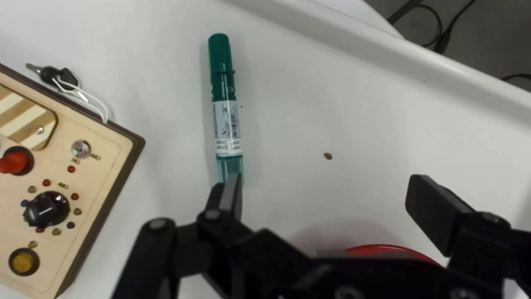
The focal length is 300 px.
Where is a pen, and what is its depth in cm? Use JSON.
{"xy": [229, 153], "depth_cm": 25.3}
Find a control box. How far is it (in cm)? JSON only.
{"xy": [69, 155], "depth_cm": 23.9}
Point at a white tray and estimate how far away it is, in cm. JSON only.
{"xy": [349, 94], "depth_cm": 27.7}
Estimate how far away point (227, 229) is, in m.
0.106
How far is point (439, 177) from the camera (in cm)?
28.7
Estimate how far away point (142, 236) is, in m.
0.102
